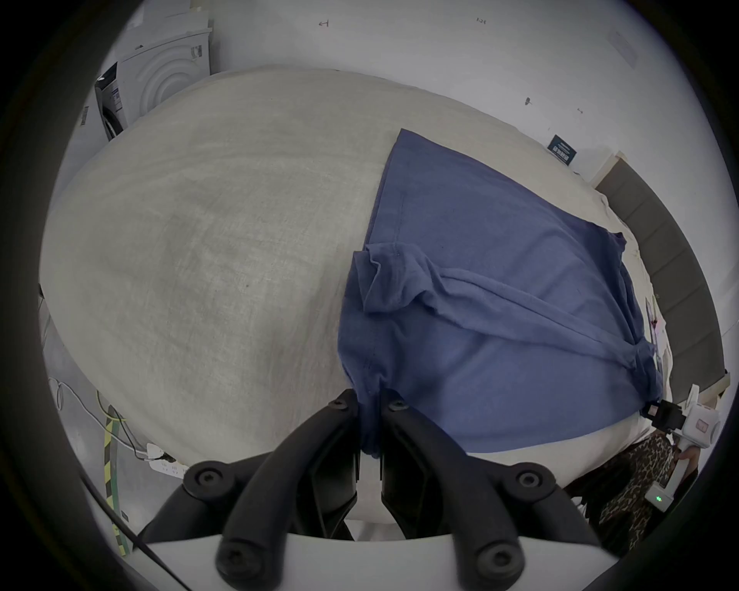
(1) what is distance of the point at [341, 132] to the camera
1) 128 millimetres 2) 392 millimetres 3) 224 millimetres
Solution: 3
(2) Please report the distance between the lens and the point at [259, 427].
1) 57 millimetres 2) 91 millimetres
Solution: 2
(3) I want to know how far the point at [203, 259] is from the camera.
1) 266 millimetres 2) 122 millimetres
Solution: 2
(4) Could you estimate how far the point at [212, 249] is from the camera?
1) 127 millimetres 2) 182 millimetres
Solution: 1
